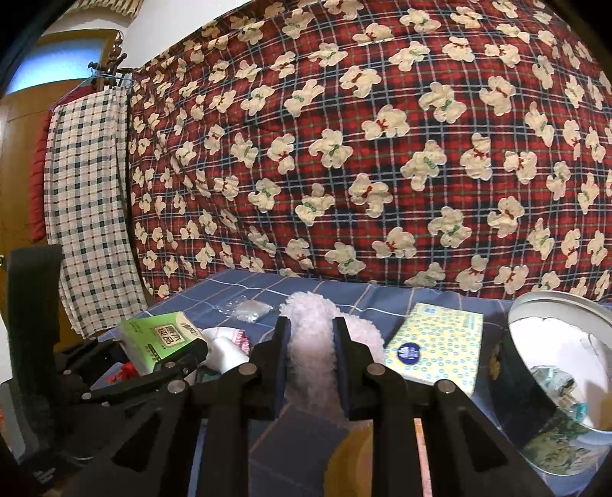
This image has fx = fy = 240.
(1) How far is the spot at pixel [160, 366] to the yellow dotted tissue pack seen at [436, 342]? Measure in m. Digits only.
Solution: 0.228
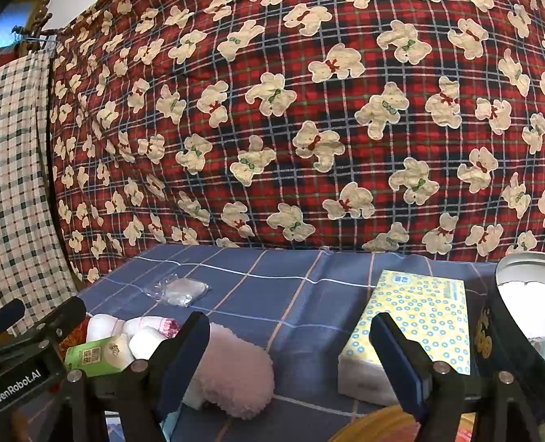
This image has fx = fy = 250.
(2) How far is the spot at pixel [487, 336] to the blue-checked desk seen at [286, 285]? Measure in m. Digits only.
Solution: 0.247
